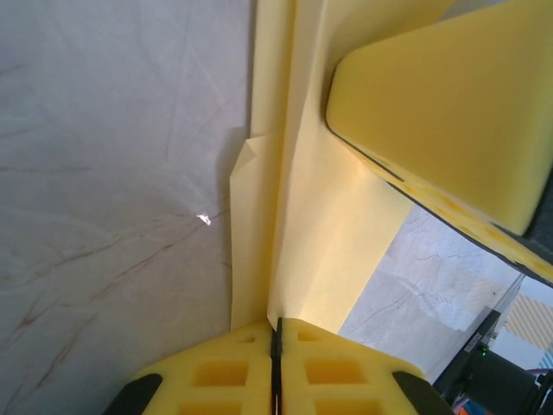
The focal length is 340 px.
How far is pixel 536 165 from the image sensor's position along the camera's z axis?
0.147 feet

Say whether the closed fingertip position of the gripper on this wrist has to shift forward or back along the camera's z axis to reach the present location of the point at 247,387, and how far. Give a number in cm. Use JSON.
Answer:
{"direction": "back", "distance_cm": 3.4}

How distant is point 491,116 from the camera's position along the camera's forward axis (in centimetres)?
4.7

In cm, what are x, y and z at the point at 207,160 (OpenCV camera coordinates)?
(-1.1, -0.9, 6.0)

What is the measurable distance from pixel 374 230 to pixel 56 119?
3.70 inches

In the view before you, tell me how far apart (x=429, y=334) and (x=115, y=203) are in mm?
250

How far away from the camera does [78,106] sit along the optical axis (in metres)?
0.04

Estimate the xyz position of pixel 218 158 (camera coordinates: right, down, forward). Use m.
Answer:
(-0.010, -0.009, 0.061)

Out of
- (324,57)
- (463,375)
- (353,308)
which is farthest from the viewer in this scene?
(463,375)

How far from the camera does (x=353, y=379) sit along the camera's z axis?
0.222ft

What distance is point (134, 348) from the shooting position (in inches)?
2.51

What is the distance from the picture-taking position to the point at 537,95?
0.143 ft

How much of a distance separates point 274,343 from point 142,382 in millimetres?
29

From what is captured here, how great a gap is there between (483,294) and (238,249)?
1.198ft

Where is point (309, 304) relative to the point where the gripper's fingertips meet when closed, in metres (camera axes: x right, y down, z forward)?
(0.010, -0.007, 0.007)

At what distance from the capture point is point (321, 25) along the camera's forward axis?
0.201ft

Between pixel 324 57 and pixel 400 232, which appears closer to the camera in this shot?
pixel 324 57

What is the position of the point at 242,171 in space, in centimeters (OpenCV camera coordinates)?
(-0.6, -0.7, 6.6)

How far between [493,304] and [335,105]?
0.50m

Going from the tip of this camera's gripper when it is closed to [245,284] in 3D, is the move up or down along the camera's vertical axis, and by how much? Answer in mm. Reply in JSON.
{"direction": "up", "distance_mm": 18}

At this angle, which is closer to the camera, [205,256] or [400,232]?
[205,256]

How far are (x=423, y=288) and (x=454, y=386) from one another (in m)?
0.27

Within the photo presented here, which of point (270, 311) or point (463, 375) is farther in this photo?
point (463, 375)

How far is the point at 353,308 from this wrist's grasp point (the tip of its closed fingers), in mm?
47

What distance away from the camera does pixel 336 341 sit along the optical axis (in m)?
0.07

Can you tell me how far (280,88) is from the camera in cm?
6.4

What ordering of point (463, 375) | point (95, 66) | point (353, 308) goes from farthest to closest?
point (463, 375), point (353, 308), point (95, 66)
